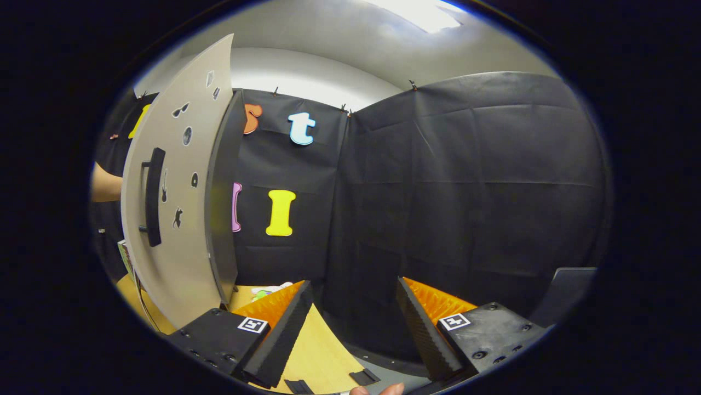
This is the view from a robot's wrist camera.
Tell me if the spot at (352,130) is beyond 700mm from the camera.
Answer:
Yes.
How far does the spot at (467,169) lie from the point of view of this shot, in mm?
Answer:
535mm.
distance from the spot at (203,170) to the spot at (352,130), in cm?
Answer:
It comes to 102.2cm.
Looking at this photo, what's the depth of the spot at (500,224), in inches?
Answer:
16.7in or so.
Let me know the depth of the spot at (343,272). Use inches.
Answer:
Somewhere near 42.4in.
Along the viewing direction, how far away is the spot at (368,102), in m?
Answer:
Roughly 1.361m from the viewpoint.
